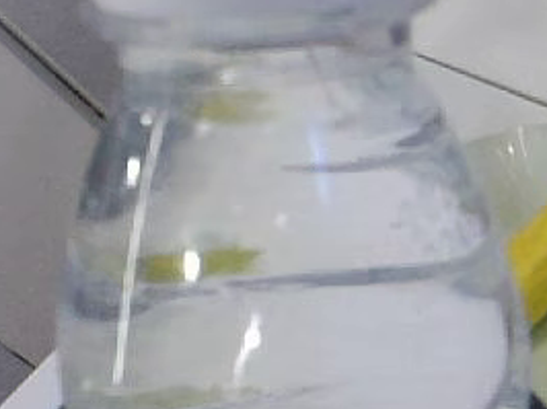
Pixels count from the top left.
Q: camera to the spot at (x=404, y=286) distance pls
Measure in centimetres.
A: 8.7 centimetres
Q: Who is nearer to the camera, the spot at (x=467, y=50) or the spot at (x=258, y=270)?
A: The spot at (x=258, y=270)
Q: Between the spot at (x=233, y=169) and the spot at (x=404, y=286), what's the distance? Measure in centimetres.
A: 1.8 centimetres
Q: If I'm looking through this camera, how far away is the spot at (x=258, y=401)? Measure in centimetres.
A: 8.6 centimetres
